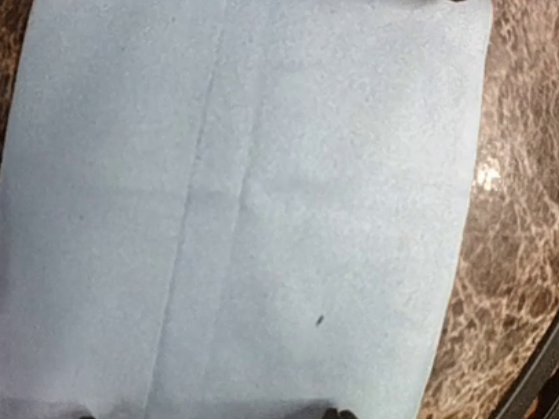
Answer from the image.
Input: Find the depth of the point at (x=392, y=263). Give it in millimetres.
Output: Its depth is about 98 mm.
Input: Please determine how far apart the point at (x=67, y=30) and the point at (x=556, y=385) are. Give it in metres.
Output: About 0.150 m apart.
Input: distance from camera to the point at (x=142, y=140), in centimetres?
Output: The point at (x=142, y=140) sits about 8.9 cm away.
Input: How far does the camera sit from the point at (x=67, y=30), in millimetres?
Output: Its depth is about 85 mm.
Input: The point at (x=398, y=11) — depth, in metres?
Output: Estimated at 0.093 m.
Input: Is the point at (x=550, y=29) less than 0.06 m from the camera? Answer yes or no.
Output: no
